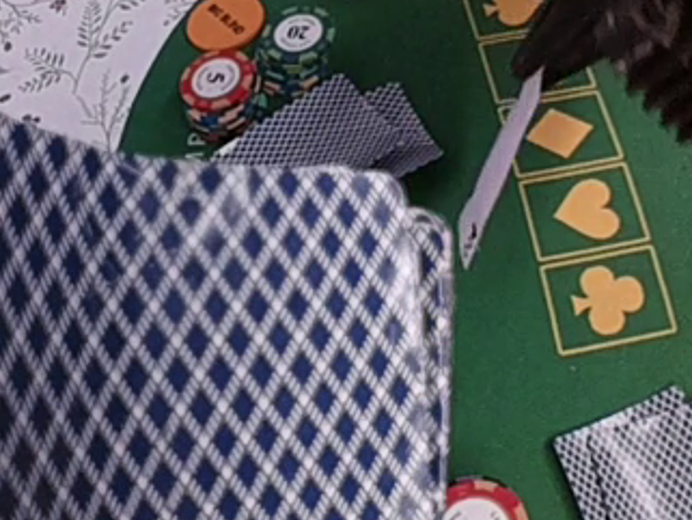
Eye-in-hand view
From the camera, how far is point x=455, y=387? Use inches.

It's about 12.2 inches away.

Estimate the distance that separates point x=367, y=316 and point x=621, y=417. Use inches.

Somewhere around 10.2 inches.

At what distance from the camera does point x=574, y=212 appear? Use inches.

Looks like 13.2 inches.

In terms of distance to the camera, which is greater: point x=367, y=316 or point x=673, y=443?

That would be point x=673, y=443.

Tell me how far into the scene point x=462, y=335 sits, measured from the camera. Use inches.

Estimated at 12.6 inches.

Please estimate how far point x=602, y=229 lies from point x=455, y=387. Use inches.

About 4.0 inches, straight-line.

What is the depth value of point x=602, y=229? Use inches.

Around 13.0 inches.

